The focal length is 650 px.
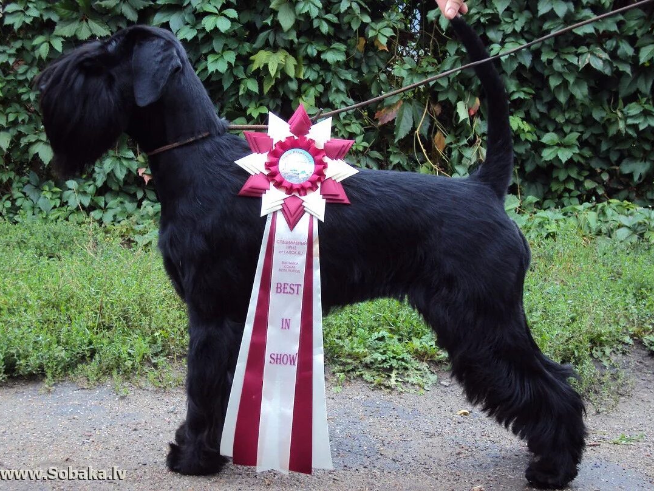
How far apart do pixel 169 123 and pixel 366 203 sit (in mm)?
976

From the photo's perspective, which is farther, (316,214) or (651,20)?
(651,20)

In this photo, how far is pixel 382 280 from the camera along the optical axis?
3.04 metres

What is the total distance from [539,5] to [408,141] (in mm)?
1915

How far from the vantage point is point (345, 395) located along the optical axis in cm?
422

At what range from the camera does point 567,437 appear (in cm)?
302

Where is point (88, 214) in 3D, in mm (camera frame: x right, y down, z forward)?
(-2554, -328, 6944)

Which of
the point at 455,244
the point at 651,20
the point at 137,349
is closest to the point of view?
the point at 455,244

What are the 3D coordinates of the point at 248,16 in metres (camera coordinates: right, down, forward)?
(-0.81, -2.36, 6.68)

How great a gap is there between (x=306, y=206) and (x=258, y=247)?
0.95 ft

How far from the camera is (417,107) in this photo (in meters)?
7.12

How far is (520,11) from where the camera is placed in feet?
22.1

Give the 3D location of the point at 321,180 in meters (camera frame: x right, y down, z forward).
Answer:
(-0.03, -0.30, 3.04)

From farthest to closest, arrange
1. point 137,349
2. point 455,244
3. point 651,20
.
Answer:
point 651,20, point 137,349, point 455,244

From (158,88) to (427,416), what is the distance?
2.49 m

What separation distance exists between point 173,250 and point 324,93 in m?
4.46

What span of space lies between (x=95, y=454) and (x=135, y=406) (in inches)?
24.5

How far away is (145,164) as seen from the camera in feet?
22.5

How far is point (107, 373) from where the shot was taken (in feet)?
13.9

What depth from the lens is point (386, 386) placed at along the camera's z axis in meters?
4.32

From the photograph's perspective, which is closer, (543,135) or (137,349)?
(137,349)

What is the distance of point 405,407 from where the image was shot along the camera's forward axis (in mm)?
4091
